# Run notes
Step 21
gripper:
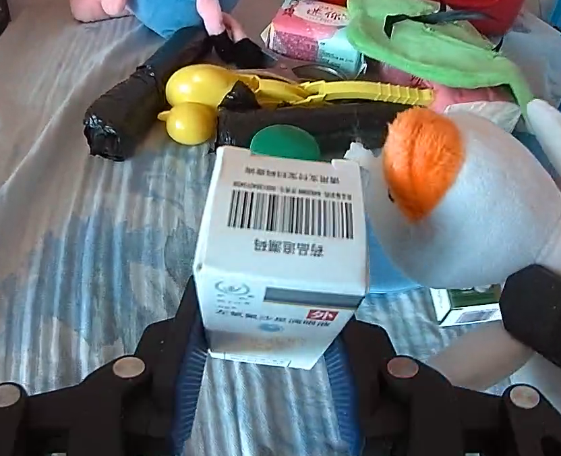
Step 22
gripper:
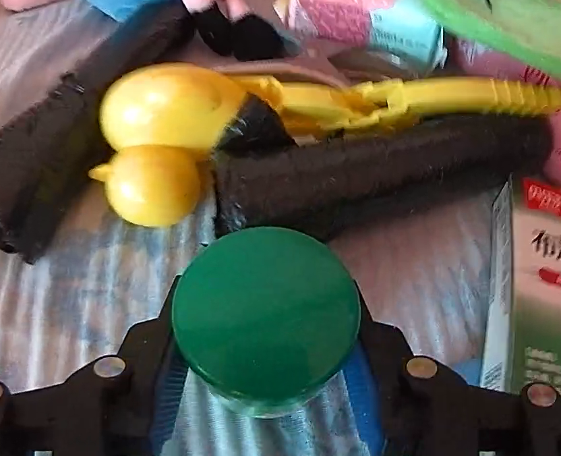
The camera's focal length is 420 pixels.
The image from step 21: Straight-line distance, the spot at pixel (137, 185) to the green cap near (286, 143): 99 millimeters.
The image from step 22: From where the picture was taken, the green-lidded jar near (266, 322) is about 86 millimeters away.
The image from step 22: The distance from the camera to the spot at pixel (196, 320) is 87 millimeters.
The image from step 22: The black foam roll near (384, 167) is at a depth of 133 millimeters.
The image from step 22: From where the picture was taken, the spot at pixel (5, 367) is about 111 millimeters away.
